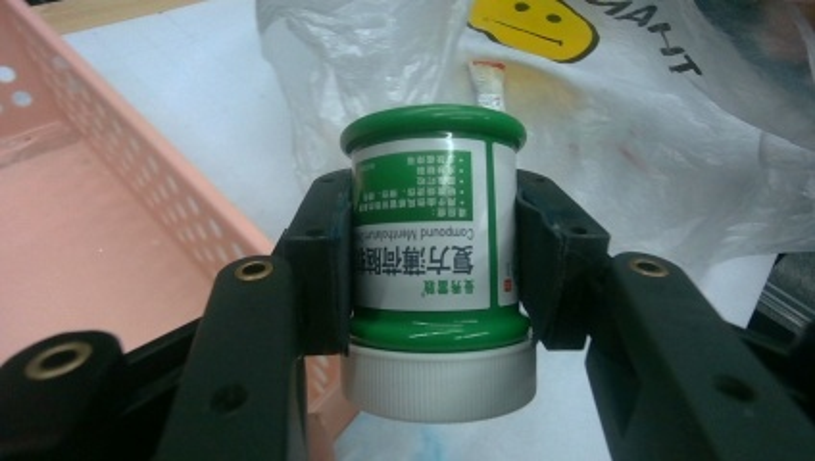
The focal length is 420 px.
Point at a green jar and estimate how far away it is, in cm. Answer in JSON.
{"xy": [439, 325], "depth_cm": 8.4}
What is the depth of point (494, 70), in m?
0.359
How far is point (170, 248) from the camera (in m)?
0.220
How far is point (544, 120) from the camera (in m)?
0.338
